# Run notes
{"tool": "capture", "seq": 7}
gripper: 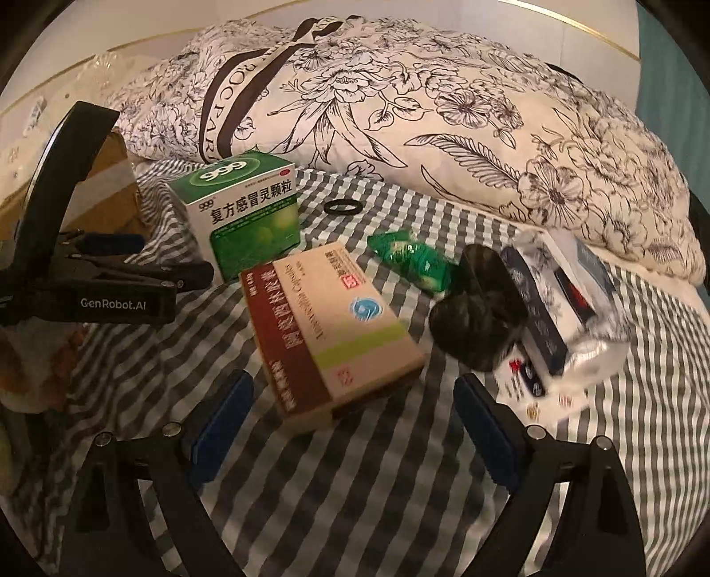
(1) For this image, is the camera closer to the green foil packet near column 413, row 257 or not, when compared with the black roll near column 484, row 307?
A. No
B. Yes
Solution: A
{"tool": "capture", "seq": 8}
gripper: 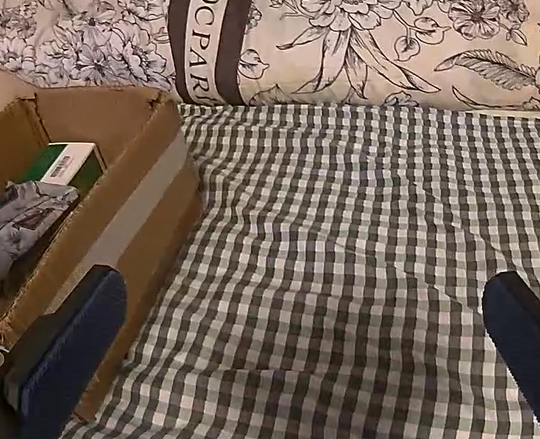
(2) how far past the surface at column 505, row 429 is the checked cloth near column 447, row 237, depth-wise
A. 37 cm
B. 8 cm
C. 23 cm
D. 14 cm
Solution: D
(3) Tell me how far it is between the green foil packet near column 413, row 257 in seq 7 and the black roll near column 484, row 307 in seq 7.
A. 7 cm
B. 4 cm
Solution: A
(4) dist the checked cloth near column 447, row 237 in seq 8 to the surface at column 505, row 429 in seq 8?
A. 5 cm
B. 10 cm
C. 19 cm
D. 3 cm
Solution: C
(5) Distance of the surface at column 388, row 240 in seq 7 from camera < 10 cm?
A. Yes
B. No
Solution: B
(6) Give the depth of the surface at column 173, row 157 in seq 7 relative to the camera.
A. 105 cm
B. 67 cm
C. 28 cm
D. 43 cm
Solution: D
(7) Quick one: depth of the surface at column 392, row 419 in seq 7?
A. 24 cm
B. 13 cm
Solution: B
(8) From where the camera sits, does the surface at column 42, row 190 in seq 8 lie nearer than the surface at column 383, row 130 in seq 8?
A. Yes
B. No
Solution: A
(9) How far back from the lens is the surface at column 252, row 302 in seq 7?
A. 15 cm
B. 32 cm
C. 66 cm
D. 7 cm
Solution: A
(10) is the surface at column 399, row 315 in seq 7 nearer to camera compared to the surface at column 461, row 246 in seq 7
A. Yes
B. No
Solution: A
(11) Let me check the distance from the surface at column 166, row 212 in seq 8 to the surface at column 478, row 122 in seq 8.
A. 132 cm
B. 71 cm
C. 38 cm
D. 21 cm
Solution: C
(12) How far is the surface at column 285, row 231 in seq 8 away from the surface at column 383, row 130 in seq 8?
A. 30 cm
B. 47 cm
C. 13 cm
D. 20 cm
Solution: D
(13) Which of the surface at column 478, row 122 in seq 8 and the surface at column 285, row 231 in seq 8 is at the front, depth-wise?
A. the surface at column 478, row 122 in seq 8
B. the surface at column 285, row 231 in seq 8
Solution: B
